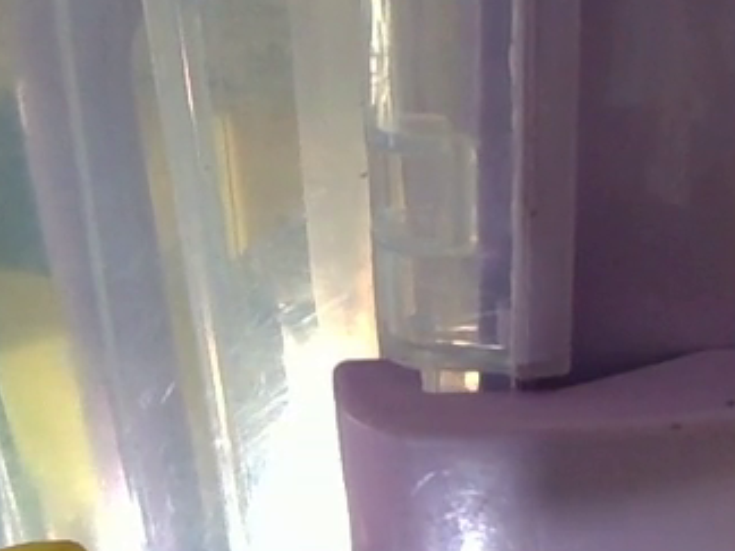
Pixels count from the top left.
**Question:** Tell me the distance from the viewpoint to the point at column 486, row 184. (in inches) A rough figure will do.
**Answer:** Its depth is about 3in.

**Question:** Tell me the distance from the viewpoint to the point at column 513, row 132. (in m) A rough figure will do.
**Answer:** 0.08m, roughly.

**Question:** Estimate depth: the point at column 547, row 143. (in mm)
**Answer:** Somewhere near 78mm.

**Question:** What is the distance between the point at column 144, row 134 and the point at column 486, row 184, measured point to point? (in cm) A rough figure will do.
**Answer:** Straight line: 5cm.

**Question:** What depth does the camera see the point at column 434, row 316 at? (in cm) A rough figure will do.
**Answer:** Its depth is about 9cm.

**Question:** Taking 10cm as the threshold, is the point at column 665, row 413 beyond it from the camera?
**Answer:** No.

